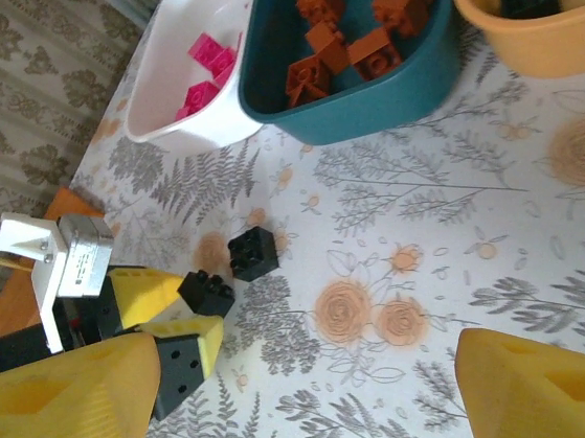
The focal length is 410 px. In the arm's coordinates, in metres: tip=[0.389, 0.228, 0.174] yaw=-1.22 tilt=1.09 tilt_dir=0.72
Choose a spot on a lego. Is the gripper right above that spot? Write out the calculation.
Lego: pixel (253, 254)
Going straight down, the gripper lands at: (483, 394)
Offset right in the image ≈ -0.133 m
Offset up in the image ≈ 0.101 m
Image right, in the arm's axes = (cos(yaw), sin(yaw)) = (cos(-1.22), sin(-1.22)) = (0.344, -0.939)
Image up, in the arm's axes = (-sin(yaw), cos(yaw)) = (0.939, 0.344)
Move = offset right * image right + offset up * image up = -0.133 * (0.344, -0.939) + 0.101 * (0.939, 0.344) = (0.049, 0.160) m
Target = tip + move = (0.389, 0.228) + (0.049, 0.160) = (0.438, 0.388) m
Length of the move = sqrt(0.049^2 + 0.160^2) = 0.167 m
Lined up (within 0.02 m)? 0.167 >= 0.02, so no
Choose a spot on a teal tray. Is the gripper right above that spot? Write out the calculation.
Teal tray: pixel (360, 108)
Going straight down, the gripper lands at: (483, 394)
Offset right in the image ≈ -0.025 m
Offset up in the image ≈ 0.166 m
Image right, in the arm's axes = (cos(yaw), sin(yaw)) = (cos(-1.22), sin(-1.22)) = (0.344, -0.939)
Image up, in the arm's axes = (-sin(yaw), cos(yaw)) = (0.939, 0.344)
Move = offset right * image right + offset up * image up = -0.025 * (0.344, -0.939) + 0.166 * (0.939, 0.344) = (0.147, 0.081) m
Target = tip + move = (0.389, 0.228) + (0.147, 0.081) = (0.536, 0.309) m
Length of the move = sqrt(0.147^2 + 0.081^2) = 0.168 m
Lined up (within 0.02 m)? 0.168 >= 0.02, so no
